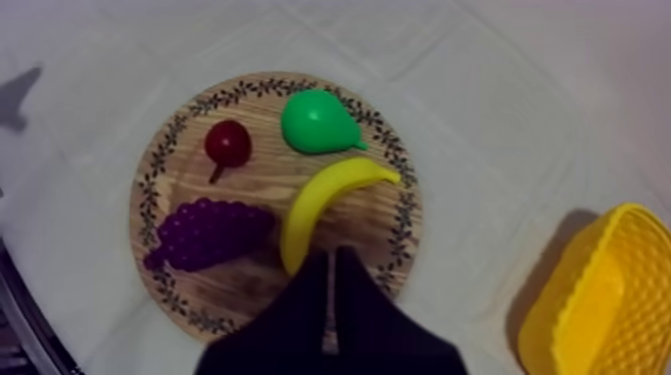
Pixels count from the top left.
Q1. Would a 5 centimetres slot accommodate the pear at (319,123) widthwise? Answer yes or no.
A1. no

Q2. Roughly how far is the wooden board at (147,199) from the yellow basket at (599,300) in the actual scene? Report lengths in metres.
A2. 0.546 metres

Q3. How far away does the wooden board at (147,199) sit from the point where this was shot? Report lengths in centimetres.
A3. 36.8 centimetres

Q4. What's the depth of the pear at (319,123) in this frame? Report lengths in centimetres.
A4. 36.2 centimetres

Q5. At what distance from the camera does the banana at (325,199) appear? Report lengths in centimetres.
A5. 36.1 centimetres

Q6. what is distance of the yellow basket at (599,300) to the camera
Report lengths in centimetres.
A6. 40.1 centimetres

